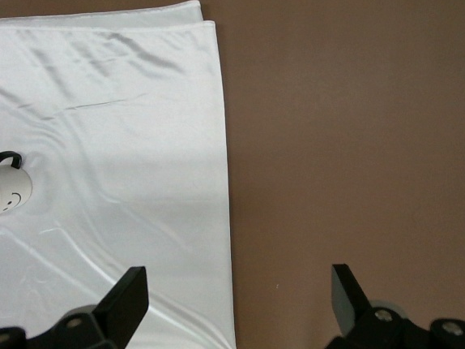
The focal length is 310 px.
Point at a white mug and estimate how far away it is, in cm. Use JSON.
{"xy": [14, 180], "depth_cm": 60.2}
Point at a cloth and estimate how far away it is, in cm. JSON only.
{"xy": [112, 115], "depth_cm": 60.6}
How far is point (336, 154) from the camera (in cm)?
61.2
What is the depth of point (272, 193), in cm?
62.3
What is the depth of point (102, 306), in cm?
11.3
